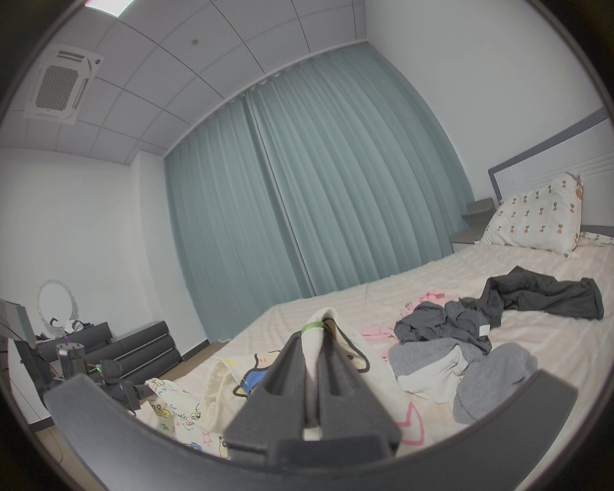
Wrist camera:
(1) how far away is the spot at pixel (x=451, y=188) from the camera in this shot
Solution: That's 113 centimeters.
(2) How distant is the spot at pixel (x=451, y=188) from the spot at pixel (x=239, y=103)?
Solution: Straight line: 250 centimeters.
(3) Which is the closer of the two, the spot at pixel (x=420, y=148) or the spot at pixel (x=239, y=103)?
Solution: The nearer one is the spot at pixel (x=420, y=148).
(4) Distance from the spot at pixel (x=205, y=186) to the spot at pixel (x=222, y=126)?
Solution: 79 centimeters or so.
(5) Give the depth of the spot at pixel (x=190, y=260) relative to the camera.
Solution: 184 centimeters or so.
